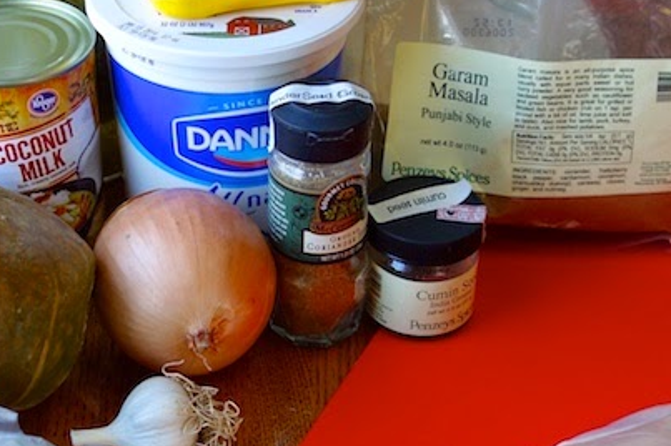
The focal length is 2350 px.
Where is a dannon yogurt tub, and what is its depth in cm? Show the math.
Location: (205, 80)
Endpoints: (110, 70), (335, 74)
Span in pixels = sqrt((335 - 110)**2 + (74 - 70)**2) = 225 px
Actual span ~ 9.6 cm
Depth = focal length * actual span / span in pixels = 2350 * 9.6 / 225 = 100.3 cm
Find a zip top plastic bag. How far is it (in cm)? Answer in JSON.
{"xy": [560, 12], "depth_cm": 107.1}
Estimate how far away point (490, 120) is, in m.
1.07
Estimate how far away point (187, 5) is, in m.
1.00
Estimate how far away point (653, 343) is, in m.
1.03
